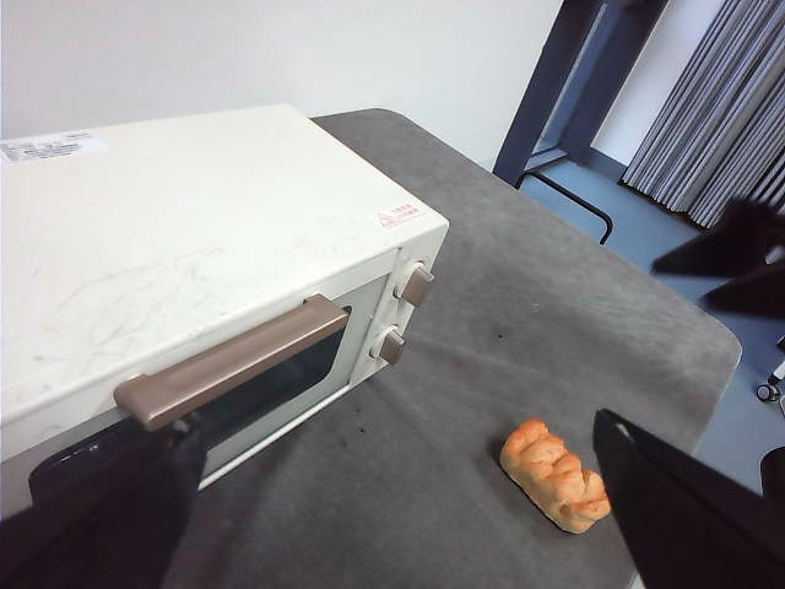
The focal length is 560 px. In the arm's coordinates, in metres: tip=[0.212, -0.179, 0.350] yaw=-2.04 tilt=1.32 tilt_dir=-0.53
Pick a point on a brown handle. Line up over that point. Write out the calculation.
Brown handle: pixel (162, 398)
Going straight down, the gripper lands: below the picture
Gap right in the picture ≈ -0.090 m
Gap up in the picture ≈ 0.106 m
Picture right, in the arm's axes = (cos(yaw), sin(yaw)) = (cos(-2.04), sin(-2.04)) = (-0.452, -0.892)
Picture up, in the arm's axes = (-sin(yaw), cos(yaw)) = (0.892, -0.452)
Move = gap right × picture right + gap up × picture up = -0.090 × (-0.452, -0.892) + 0.106 × (0.892, -0.452) = (0.135, 0.032) m
New position = tip + move = (0.212, -0.179) + (0.135, 0.032) = (0.347, -0.147) m
Length of the move = √(0.135² + 0.032²) = 0.139 m
Lined up to begin with (within 0.02 m)? 0.139 ≥ 0.02, so no
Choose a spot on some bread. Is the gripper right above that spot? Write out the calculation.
Bread: pixel (568, 493)
Going straight down, the gripper lands: below the picture
Gap right in the picture ≈ 0.216 m
Gap up in the picture ≈ 0.215 m
Picture right, in the arm's axes = (cos(yaw), sin(yaw)) = (cos(-2.04), sin(-2.04)) = (-0.452, -0.892)
Picture up, in the arm's axes = (-sin(yaw), cos(yaw)) = (0.892, -0.452)
Move = gap right × picture right + gap up × picture up = 0.216 × (-0.452, -0.892) + 0.215 × (0.892, -0.452) = (0.094, -0.290) m
New position = tip + move = (0.212, -0.179) + (0.094, -0.290) = (0.306, -0.469) m
Length of the move = √(0.094² + (-0.290)²) = 0.305 m
Lined up (within 0.02 m)? 0.305 ≥ 0.02, so no
